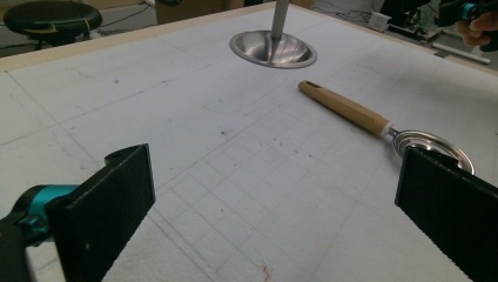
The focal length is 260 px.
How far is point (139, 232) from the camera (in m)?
0.170
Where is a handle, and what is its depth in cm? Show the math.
Location: (357, 114)
Edge pixels: (298, 85), (388, 130)
Size in the image = √((388 − 298)² + (130 − 85)²) = 101 px
Real size ≈ 12.4 cm
Depth = focal length × real size ÷ size in the image = 260 × 12.4 ÷ 101 = 31.9 cm
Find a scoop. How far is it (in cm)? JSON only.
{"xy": [414, 138], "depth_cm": 27.0}
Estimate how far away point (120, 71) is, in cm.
32.5
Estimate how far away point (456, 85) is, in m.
0.435
